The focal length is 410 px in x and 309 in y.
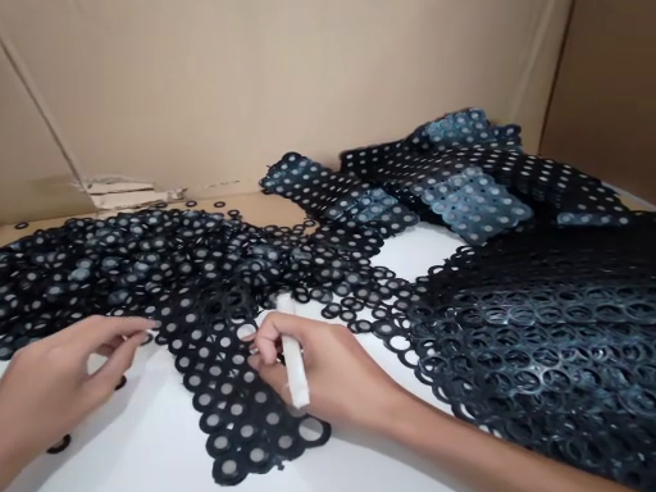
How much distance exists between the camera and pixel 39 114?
0.486 meters

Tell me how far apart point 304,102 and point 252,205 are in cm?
22.6

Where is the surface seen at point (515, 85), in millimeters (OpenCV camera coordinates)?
(302, -346, 652)

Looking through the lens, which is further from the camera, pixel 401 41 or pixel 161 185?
pixel 161 185

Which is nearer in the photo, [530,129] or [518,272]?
[518,272]

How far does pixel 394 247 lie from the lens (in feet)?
1.855

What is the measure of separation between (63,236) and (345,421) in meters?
0.442

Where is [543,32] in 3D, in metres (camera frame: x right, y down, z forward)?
(0.316, -0.418, 0.582)

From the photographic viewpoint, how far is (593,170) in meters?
0.785

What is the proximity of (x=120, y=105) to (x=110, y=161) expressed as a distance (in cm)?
11.9

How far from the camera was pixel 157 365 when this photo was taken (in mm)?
414

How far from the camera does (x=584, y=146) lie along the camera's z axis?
751mm

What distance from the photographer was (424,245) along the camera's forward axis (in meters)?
0.573

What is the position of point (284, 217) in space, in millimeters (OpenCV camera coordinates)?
(-68, -59, 615)

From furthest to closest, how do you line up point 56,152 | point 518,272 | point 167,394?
point 56,152 > point 518,272 > point 167,394

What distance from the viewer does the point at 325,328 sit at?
13.35 inches

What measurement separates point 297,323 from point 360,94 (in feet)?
1.529

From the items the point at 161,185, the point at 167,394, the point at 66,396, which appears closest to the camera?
the point at 66,396

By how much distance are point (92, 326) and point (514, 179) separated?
51.4 centimetres

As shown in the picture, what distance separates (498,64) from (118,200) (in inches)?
26.74

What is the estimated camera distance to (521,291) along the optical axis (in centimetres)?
44.8

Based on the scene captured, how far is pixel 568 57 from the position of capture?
2.048 feet

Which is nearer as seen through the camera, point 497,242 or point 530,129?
point 497,242
